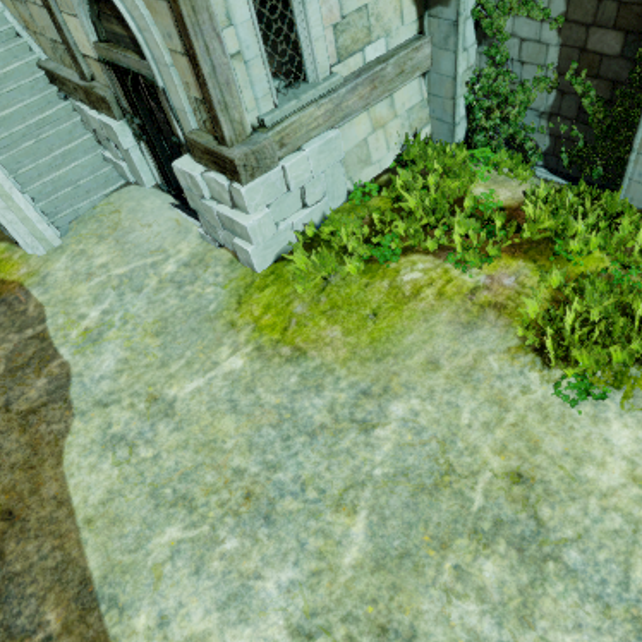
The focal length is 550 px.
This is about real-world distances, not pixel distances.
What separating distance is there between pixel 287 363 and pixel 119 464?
2.44 m

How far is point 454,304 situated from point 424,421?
174 centimetres

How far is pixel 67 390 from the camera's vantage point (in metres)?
7.90

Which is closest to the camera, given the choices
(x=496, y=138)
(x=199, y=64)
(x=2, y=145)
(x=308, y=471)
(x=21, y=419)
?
(x=308, y=471)

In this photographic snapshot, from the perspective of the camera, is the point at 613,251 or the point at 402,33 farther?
the point at 402,33

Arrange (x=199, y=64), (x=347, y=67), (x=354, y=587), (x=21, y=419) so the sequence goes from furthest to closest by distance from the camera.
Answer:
(x=347, y=67) > (x=21, y=419) > (x=199, y=64) > (x=354, y=587)

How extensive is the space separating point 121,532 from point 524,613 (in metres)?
4.37

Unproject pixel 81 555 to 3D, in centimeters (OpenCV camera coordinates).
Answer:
(-264, 262, 610)

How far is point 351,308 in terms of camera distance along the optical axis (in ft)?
25.5

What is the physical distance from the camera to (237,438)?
6.76 m

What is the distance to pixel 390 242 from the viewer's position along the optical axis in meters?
8.10

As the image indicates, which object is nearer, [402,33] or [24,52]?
[402,33]

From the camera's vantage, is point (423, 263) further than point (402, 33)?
No

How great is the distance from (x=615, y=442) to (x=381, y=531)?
103 inches

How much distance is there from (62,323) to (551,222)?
7.46 m

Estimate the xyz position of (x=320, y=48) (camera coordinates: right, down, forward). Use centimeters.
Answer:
(2, -378, 804)

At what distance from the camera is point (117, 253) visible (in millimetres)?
9989

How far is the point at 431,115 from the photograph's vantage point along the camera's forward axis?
389 inches

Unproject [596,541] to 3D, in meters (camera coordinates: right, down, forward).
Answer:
(2.66, 2.13, 4.97)

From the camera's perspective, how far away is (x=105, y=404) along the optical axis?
299 inches

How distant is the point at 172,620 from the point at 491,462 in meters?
3.68

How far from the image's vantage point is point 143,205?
10.7 metres

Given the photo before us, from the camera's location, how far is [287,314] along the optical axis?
803cm
